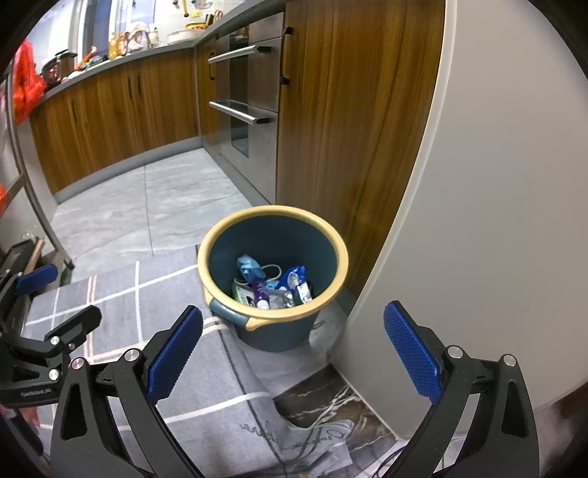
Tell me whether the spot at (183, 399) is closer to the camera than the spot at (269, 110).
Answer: Yes
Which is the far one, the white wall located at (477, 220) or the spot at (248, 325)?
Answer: The spot at (248, 325)
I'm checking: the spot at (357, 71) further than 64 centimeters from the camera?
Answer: No
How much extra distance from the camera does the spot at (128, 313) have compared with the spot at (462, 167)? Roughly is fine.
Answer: 16 centimeters
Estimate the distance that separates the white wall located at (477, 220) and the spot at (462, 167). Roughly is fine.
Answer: 5 centimeters
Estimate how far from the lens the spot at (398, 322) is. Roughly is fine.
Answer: 9 centimeters
